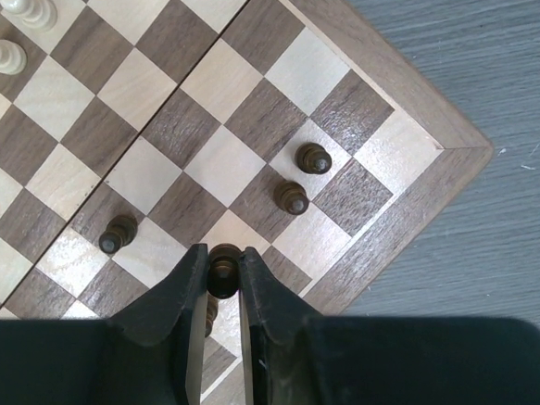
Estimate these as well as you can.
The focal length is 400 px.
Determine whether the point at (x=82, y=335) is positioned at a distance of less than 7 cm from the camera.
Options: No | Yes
Yes
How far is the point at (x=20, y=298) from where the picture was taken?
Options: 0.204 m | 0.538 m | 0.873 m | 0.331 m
0.204 m
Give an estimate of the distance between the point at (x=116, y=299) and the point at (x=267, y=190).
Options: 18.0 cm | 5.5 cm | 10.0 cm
10.0 cm
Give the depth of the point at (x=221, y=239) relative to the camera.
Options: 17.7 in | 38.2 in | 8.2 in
8.2 in
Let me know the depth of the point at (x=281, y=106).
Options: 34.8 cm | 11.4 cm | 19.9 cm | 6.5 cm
19.9 cm
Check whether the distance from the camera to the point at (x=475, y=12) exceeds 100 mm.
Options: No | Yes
Yes
